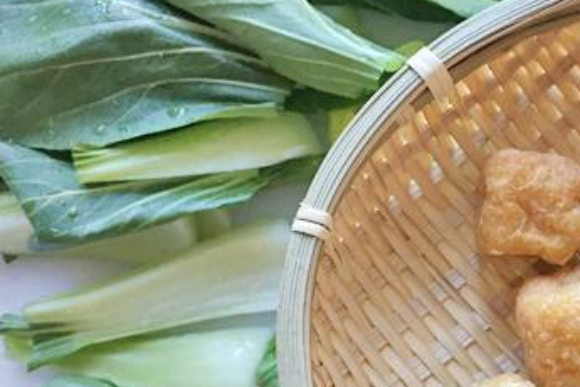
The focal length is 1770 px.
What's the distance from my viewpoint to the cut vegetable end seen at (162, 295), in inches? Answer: 21
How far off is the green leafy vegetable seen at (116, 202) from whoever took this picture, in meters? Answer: 0.53
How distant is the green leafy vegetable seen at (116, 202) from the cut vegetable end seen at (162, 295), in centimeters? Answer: 3
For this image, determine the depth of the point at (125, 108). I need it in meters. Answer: 0.53
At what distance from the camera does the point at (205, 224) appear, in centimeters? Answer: 55
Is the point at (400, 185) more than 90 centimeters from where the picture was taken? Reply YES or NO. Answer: NO.
